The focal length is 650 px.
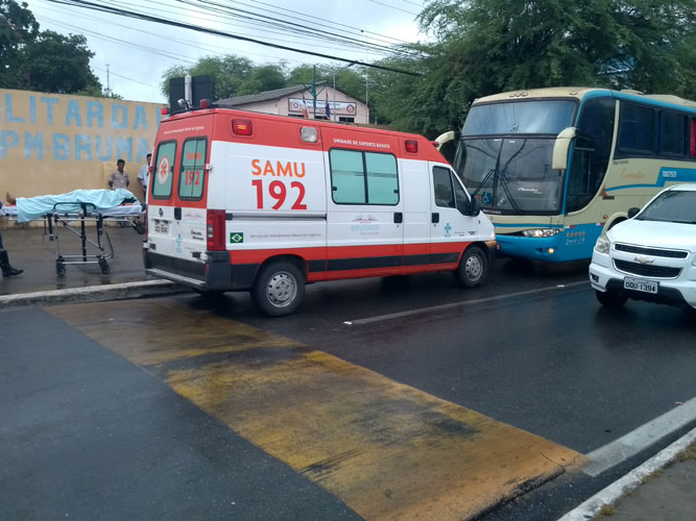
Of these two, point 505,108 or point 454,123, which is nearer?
point 505,108

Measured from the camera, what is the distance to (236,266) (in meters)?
7.77

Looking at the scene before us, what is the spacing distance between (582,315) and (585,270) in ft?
16.5

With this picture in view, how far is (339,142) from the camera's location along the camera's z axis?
8692 millimetres

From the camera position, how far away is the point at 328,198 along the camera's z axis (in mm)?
8586

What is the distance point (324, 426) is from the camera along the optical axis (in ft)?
15.9

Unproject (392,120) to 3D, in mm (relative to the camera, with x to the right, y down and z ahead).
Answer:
(1598, -4995, 23268)

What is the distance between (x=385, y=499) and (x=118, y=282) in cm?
693

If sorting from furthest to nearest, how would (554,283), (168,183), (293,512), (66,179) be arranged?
(66,179), (554,283), (168,183), (293,512)

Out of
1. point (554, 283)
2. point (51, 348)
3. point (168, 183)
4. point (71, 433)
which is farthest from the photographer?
point (554, 283)

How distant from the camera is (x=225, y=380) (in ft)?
18.9

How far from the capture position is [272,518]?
3.57 meters

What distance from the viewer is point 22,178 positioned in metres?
15.6

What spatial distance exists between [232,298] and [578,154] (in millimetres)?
6648

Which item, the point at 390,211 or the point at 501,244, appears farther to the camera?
the point at 501,244

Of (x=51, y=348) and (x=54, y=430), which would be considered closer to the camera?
(x=54, y=430)

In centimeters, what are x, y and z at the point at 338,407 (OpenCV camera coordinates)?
(-7, 118, 522)

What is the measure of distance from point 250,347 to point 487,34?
1518cm

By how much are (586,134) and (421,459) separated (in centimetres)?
910

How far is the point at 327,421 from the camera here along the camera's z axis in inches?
194

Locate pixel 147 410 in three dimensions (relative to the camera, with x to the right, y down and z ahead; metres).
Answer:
(-1.53, 1.14, 5.04)

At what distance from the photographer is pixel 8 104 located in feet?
50.1

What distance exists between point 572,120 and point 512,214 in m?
1.95
